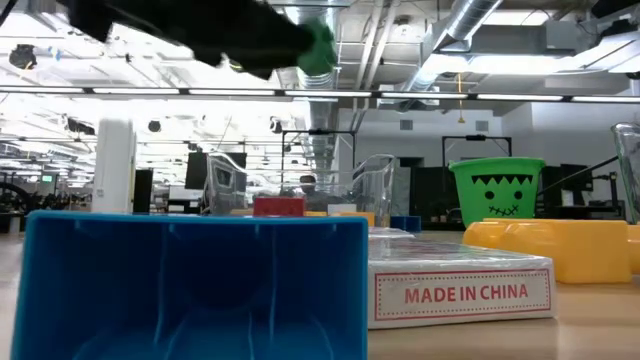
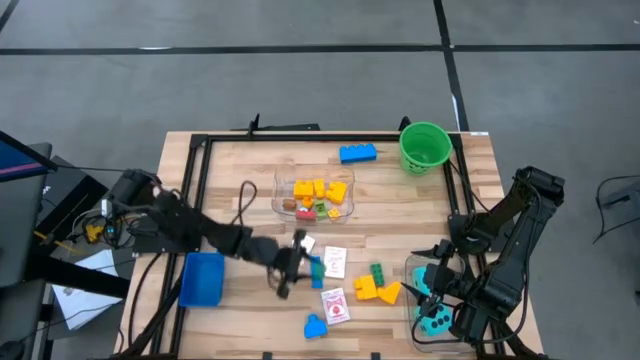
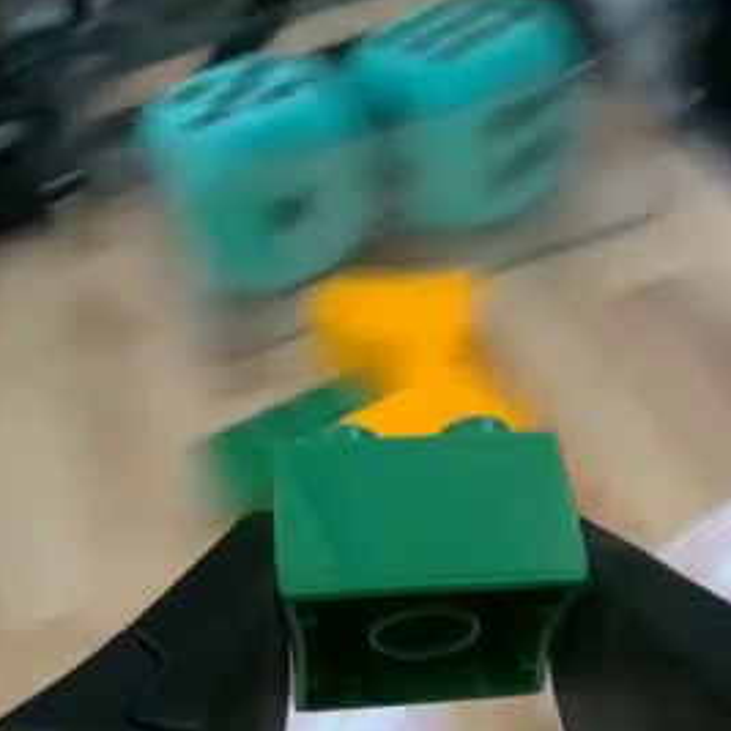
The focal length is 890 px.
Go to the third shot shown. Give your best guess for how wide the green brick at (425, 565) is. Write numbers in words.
Three centimetres.

